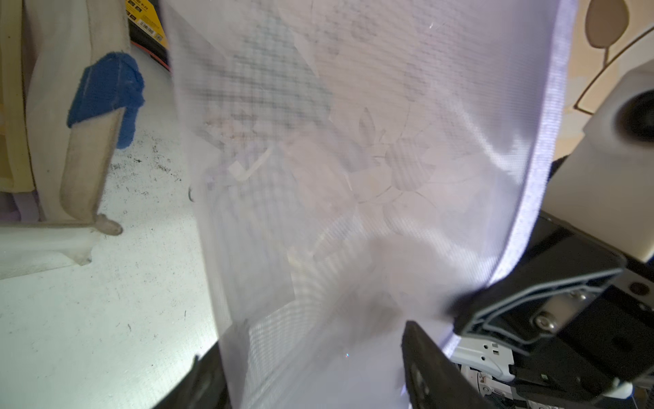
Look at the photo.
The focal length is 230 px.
<question>From the camera, how far is the spot at pixel (88, 290)?
(A) 0.26 m (B) 0.16 m (C) 0.65 m (D) 0.41 m</question>
<answer>A</answer>
<question>Distance of the spot at pixel (157, 321) from the lens?
(A) 0.30 m (B) 0.54 m (C) 0.96 m</question>
<answer>A</answer>
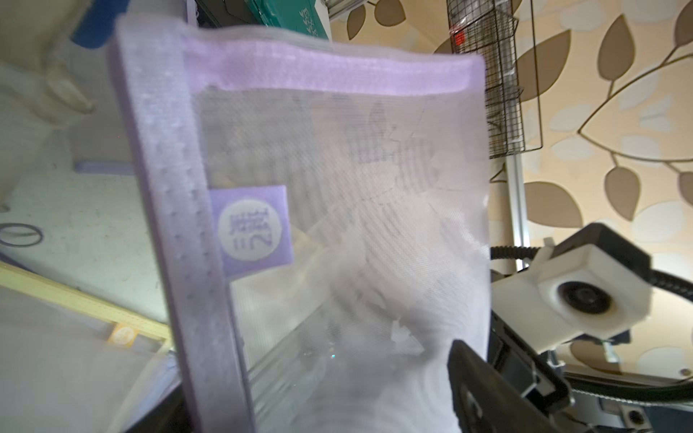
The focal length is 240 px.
<question>From the camera, how far is the spot at pixel (629, 242)?
(A) 0.13 m (B) 0.25 m (C) 0.49 m</question>
<answer>A</answer>
<question>Distance of the spot at pixel (501, 176) from the lens?
(A) 0.59 m (B) 1.22 m</question>
<answer>A</answer>
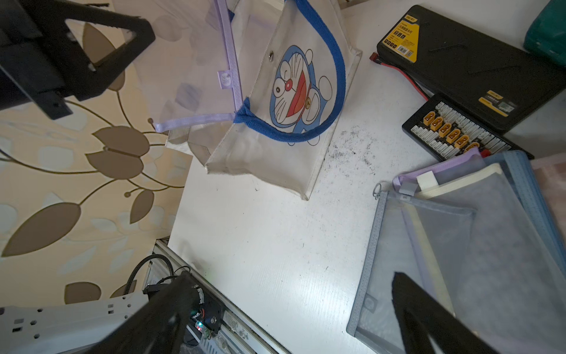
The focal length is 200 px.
<question>From the camera, how far is the spot at pixel (235, 334)?
(A) 0.24 m (B) 0.46 m</question>
<answer>B</answer>
<question>Distance of the spot at pixel (290, 140) from the lens?
(A) 0.15 m (B) 0.29 m</question>
<answer>B</answer>
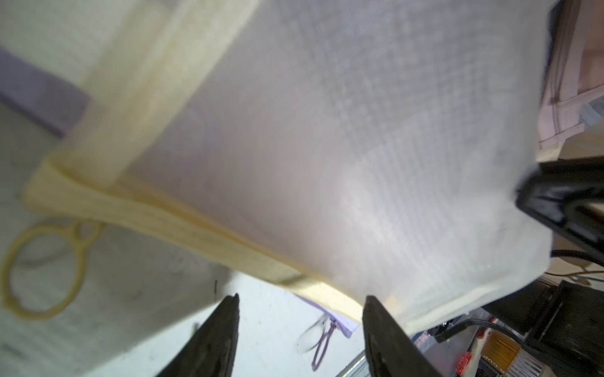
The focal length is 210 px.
<question>From the camera, how far is the spot at pixel (71, 220)?
(A) 0.04 m (B) 0.06 m</question>
<answer>B</answer>
<question>Distance of the spot at pixel (167, 266) from the lens?
(A) 0.05 m (B) 0.08 m</question>
<answer>B</answer>
